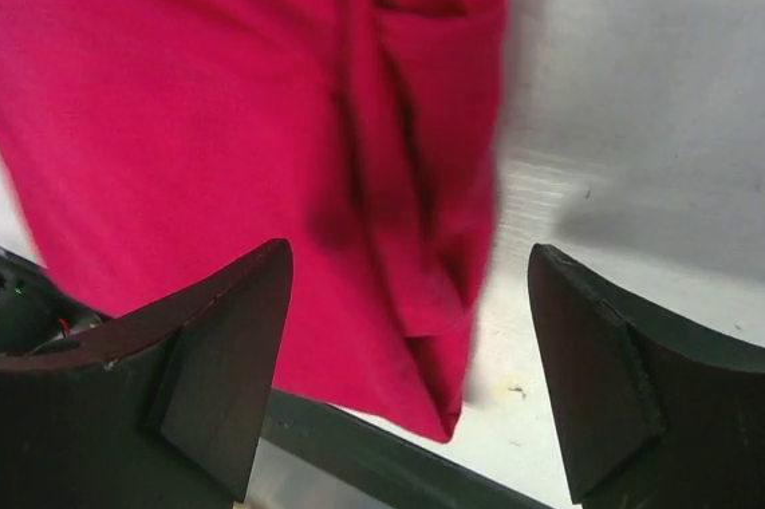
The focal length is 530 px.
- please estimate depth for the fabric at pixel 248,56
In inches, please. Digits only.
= 5.7
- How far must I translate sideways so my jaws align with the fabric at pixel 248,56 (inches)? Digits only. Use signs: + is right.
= -1.8
